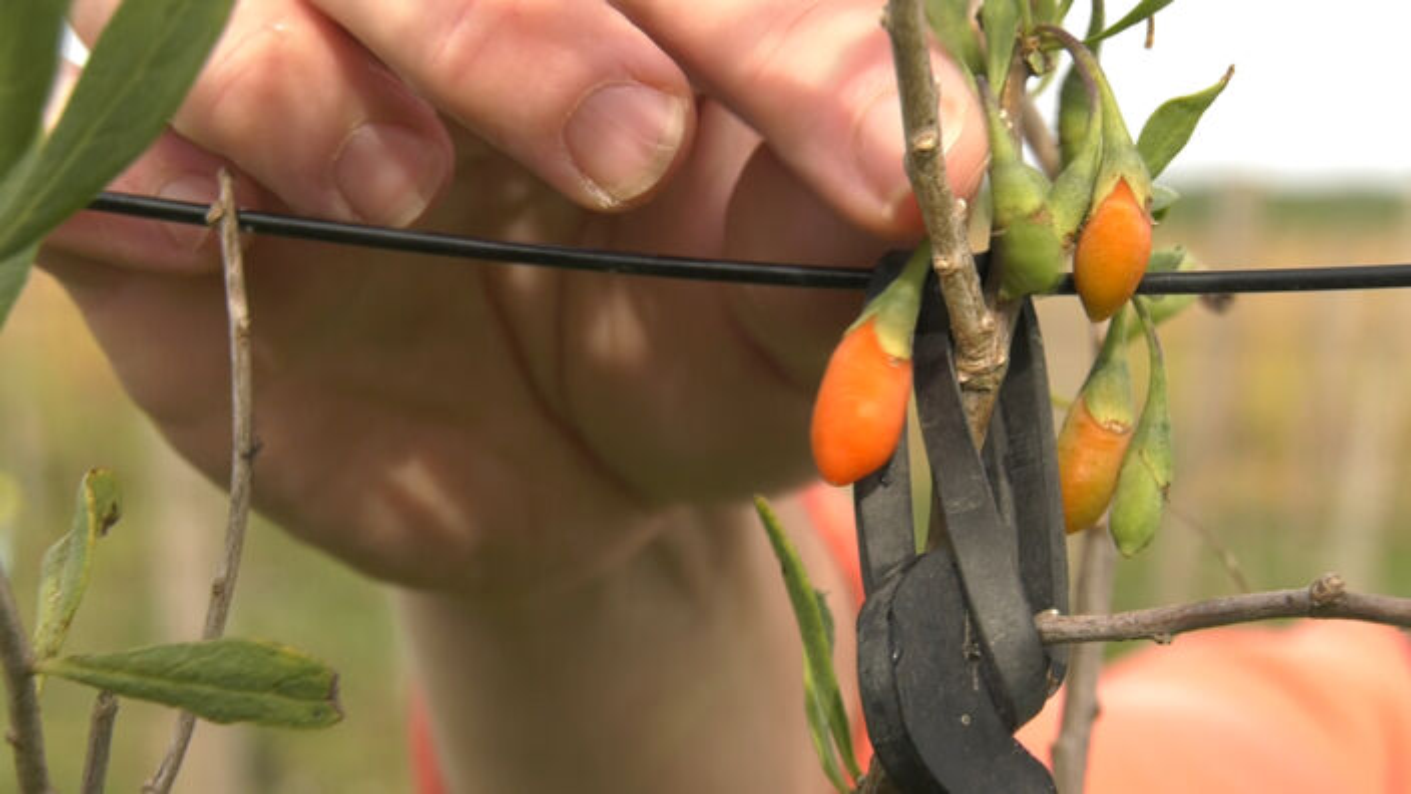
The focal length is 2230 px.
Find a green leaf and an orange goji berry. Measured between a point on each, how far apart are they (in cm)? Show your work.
Green leaf: at (217, 682), depth ≈ 20.8 cm
Orange goji berry: at (860, 408), depth ≈ 21.8 cm
Difference in the image plane ≈ 6.6 cm
Depth difference = 21.8 − 20.8 = 1.0 cm
Total distance = √(difference in the image plane² + depth difference²) = √(6.6² + 1.0²) = 6.7 cm
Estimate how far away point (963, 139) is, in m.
0.224
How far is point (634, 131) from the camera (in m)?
0.268
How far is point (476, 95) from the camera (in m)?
0.270
